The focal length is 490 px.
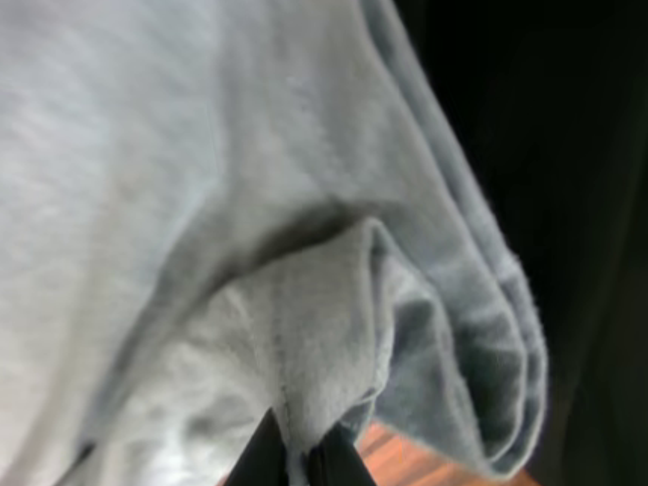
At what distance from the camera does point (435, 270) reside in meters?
0.105

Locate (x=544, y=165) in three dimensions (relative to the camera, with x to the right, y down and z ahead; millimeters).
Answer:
(42, -15, 97)

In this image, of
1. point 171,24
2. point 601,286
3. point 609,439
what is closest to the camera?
point 171,24

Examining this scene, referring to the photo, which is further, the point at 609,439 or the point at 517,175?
the point at 609,439

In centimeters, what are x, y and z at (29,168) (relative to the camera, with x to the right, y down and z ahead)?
(-5.9, -1.5, 9.6)

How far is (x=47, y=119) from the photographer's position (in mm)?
91

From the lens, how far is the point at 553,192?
10.0 centimetres

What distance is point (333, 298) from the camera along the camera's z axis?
10.3cm

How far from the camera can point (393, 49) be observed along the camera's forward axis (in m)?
0.085

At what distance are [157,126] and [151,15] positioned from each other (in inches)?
0.76

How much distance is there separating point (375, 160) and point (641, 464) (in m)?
0.120

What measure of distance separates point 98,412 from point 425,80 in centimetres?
12.0

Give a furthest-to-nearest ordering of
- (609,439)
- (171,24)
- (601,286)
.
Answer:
(609,439) > (601,286) > (171,24)

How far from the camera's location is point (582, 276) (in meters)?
0.110

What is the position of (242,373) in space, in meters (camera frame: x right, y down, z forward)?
(-0.020, 0.032, 0.118)

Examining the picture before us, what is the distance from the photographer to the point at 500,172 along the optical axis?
98mm

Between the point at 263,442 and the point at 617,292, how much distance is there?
8.6cm

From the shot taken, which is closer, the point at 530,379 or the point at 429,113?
the point at 429,113

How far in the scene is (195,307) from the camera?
114mm

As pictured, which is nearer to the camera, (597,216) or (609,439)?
(597,216)

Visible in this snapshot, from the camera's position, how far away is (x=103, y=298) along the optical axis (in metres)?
0.113

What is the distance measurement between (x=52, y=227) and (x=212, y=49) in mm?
53

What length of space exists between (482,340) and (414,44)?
0.065m
